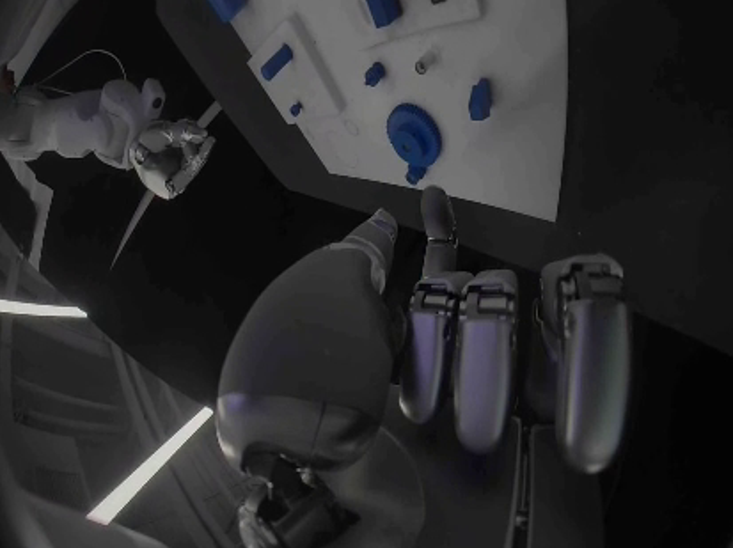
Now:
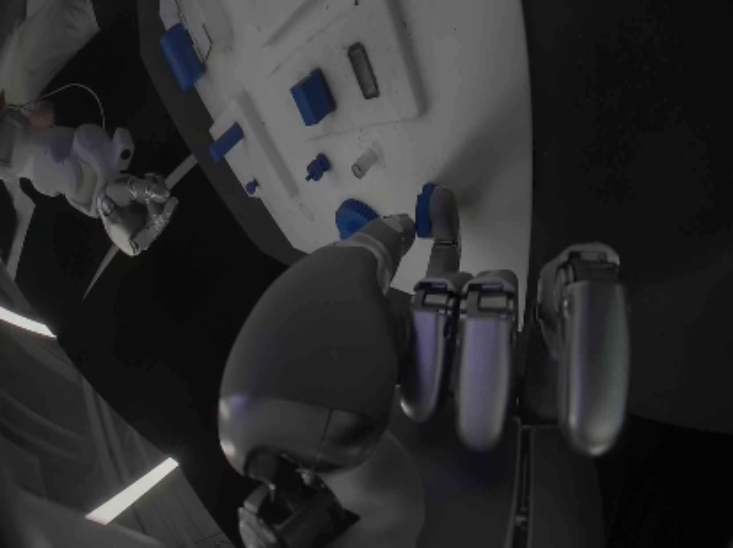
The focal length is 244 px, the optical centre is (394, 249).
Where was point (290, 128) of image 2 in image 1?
[347, 40]
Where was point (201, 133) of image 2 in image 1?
[235, 71]
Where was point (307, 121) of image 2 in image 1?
[379, 23]
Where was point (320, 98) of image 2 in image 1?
[391, 3]
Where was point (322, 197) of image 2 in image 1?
[371, 109]
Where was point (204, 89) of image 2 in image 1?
[242, 23]
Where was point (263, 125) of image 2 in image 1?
[314, 43]
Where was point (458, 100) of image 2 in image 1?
[511, 6]
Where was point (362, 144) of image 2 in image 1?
[422, 47]
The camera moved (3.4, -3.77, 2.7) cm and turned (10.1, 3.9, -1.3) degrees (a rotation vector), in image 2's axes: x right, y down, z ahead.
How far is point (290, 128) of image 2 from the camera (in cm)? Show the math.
In image 1: (347, 40)
Lens distortion: too large to triangulate
Depth by eye ≈ 19.5 cm
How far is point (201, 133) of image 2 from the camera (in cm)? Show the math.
In image 1: (235, 71)
Lens distortion: too large to triangulate
Depth by eye ≈ 37.5 cm
